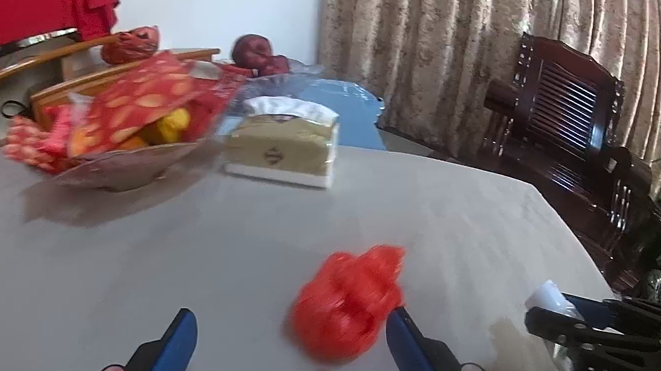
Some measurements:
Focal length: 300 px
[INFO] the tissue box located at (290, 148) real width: 7 centimeters.
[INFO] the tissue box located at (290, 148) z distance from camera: 30 centimeters.
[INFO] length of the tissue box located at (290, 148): 12 centimeters.
